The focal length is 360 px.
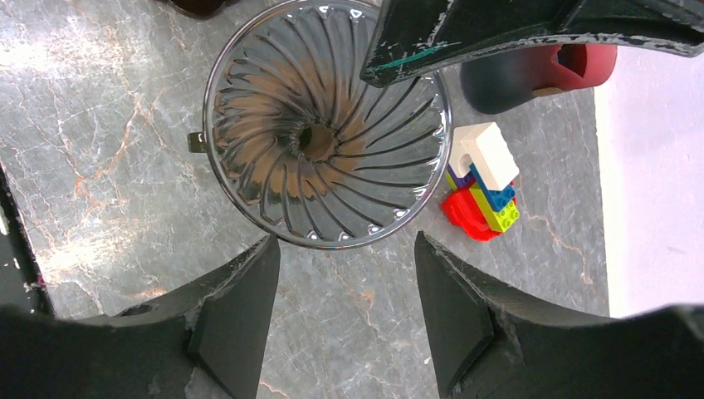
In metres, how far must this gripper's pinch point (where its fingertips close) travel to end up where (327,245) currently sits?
0.013

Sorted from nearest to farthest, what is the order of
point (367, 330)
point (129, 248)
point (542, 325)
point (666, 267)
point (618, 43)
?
point (542, 325) → point (618, 43) → point (129, 248) → point (367, 330) → point (666, 267)

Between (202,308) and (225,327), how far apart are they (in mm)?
13

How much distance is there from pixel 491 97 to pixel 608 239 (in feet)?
1.191

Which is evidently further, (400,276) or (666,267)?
(666,267)

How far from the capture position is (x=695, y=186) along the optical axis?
1.587ft

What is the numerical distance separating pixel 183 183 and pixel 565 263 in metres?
0.540

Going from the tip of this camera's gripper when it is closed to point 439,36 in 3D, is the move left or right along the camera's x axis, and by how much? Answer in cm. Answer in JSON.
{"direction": "right", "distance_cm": 3.8}

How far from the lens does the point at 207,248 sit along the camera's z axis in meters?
0.323

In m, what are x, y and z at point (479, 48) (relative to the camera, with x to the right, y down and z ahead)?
(0.051, -0.059, 0.140)

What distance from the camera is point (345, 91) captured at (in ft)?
0.581

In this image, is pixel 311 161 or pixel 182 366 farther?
pixel 311 161

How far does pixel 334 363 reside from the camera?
0.387 metres

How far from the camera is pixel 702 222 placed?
0.486m

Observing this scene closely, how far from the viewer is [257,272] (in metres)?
0.113

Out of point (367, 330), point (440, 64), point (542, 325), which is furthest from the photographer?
point (367, 330)

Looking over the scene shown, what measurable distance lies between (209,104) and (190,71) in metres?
0.196

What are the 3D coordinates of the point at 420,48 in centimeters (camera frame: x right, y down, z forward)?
(3.0, -6.5, 15.2)

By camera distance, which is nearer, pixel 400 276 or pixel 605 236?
pixel 400 276

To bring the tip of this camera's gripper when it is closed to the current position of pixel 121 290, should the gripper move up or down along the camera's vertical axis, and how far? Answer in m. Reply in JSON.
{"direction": "down", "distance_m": 0.058}

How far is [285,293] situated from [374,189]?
21.9 centimetres

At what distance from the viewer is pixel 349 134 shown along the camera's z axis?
18.5cm

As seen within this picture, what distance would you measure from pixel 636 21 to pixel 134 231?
0.337 metres

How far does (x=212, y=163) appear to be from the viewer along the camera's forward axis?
14.6cm

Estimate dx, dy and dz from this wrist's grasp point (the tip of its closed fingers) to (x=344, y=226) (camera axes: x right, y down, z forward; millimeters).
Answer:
(-1, -5, 17)

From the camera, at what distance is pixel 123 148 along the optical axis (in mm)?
290

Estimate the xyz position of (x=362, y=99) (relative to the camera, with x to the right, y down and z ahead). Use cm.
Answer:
(0.6, -5.0, 17.9)
